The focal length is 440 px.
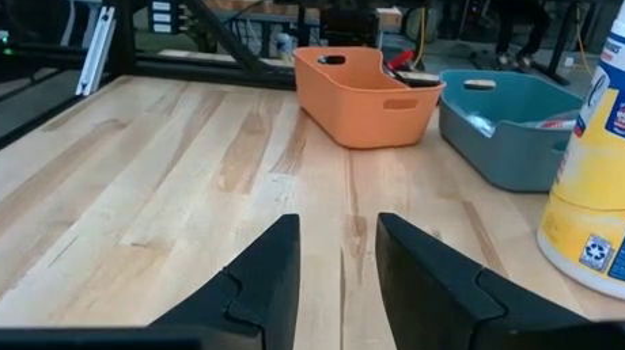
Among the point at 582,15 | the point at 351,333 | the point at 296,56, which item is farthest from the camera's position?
the point at 582,15

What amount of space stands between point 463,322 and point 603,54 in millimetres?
312

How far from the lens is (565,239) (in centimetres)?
34.7

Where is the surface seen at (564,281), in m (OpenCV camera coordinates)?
(0.197, 0.083, 0.348)

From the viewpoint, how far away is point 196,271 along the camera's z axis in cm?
32.0

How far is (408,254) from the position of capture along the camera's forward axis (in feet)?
0.28

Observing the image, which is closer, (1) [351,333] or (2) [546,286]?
(1) [351,333]

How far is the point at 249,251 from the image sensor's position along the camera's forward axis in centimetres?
8.4

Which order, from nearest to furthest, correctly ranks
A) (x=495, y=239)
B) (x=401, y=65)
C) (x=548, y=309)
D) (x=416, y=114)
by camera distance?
1. (x=548, y=309)
2. (x=495, y=239)
3. (x=416, y=114)
4. (x=401, y=65)

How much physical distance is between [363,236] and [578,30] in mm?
4335

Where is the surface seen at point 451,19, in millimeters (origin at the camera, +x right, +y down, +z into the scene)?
(1225, -1370, 3865)

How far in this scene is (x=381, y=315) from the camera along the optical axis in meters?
0.30

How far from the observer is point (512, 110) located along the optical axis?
2.029 feet

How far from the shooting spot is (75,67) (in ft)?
2.36

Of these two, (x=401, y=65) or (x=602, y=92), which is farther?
(x=401, y=65)

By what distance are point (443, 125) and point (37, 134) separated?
1.602ft

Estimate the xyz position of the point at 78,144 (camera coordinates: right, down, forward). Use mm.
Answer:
(-259, -34, 481)

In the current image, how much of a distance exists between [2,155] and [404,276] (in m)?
0.49

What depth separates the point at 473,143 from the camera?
49.8cm

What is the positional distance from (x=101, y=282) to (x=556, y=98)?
552 millimetres

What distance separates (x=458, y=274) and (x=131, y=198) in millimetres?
373

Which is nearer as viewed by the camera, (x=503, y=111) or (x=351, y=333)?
(x=351, y=333)

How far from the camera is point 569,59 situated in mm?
3983
